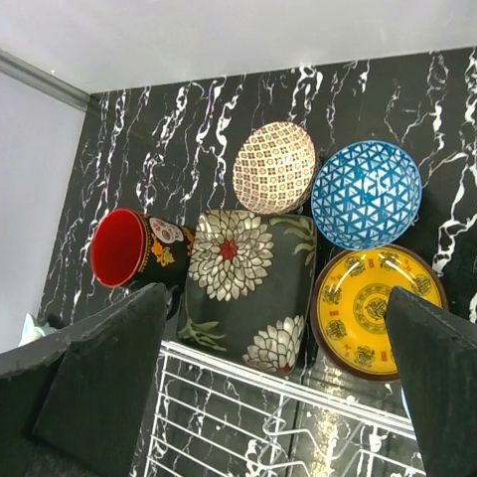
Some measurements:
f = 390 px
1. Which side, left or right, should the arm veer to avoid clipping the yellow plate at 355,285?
Left
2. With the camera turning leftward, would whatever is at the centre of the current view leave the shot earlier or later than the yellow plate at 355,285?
Later
